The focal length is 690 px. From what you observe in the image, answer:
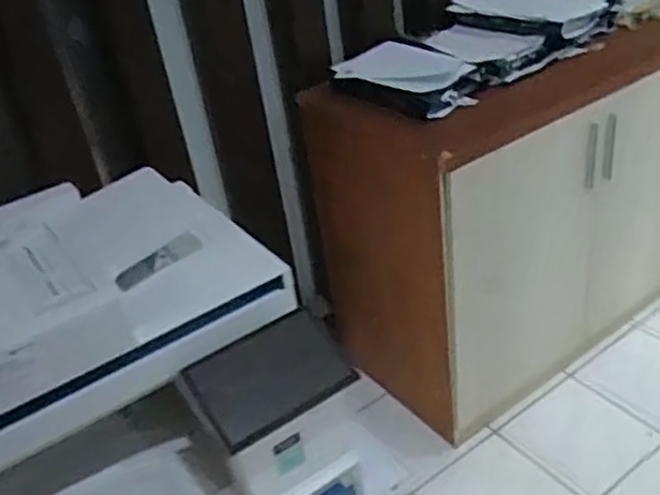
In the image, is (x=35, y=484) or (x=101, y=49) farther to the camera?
(x=101, y=49)

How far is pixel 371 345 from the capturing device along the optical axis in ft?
6.692

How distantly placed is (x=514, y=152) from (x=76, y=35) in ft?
3.210

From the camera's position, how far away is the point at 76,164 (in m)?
1.549

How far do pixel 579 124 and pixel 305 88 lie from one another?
2.245ft

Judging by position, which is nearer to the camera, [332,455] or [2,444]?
[2,444]

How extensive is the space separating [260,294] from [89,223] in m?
0.379

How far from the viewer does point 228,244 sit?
124.1 centimetres

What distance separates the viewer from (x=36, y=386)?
3.285 feet

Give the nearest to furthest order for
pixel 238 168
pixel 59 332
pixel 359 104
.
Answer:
pixel 59 332, pixel 359 104, pixel 238 168

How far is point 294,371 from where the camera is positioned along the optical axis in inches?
44.22

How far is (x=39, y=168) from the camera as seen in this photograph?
1497 mm

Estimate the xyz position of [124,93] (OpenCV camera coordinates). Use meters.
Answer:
(-0.457, -0.342, 1.546)

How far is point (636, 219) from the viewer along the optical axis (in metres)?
1.949

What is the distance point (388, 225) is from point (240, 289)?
70.3cm

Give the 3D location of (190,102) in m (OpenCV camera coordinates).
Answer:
(-0.337, -0.350, 1.676)

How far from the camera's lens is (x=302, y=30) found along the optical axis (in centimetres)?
174.4

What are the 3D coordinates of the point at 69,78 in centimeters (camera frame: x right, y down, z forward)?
(-54.6, -35.3, 145.4)

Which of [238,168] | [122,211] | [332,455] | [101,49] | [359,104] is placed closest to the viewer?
[332,455]

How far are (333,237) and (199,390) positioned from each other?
979mm

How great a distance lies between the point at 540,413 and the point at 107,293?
130.7cm

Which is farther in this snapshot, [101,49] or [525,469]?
[525,469]

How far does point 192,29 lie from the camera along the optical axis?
5.426 ft
